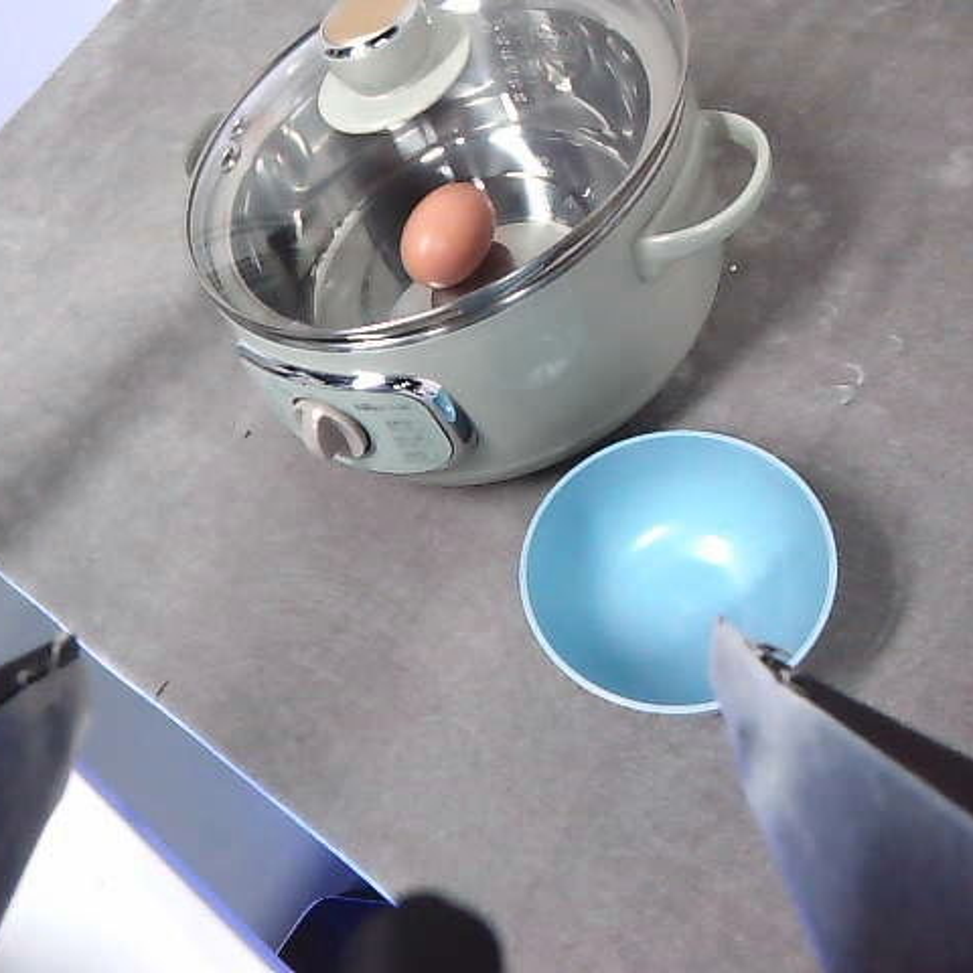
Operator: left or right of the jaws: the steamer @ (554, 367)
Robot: right
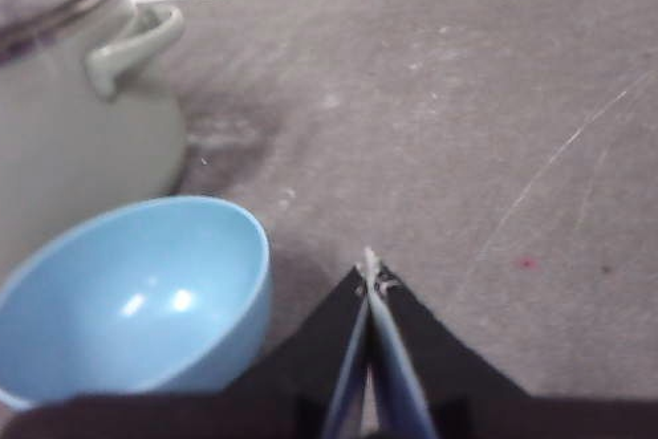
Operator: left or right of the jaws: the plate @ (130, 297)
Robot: left
